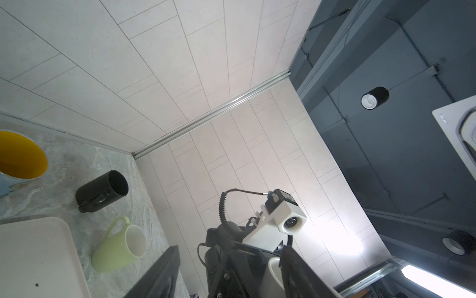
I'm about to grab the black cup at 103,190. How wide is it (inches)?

3.0 in

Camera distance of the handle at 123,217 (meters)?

0.460 m

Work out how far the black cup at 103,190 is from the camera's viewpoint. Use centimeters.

44.9 cm

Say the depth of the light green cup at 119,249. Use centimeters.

40.4 cm

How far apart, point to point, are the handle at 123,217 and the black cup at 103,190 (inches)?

3.4 in

